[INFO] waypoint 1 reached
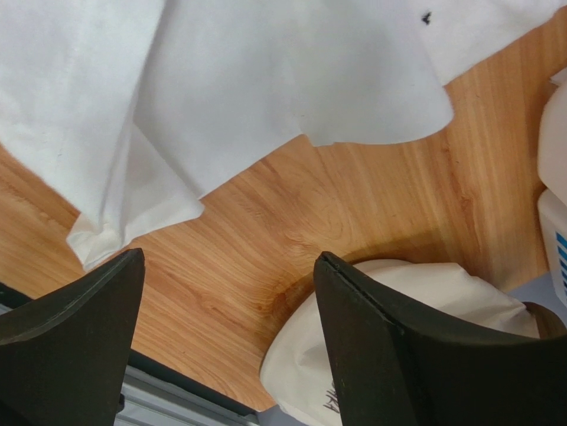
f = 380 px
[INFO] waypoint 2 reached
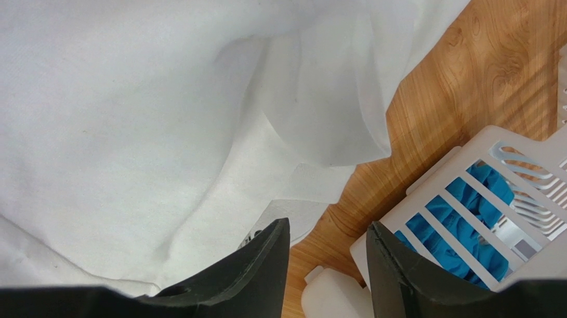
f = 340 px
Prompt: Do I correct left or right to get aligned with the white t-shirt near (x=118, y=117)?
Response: left

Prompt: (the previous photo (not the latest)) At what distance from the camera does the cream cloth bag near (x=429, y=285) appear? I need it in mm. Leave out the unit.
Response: 252

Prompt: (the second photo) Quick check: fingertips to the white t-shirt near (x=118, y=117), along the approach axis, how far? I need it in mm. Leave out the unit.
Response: 31

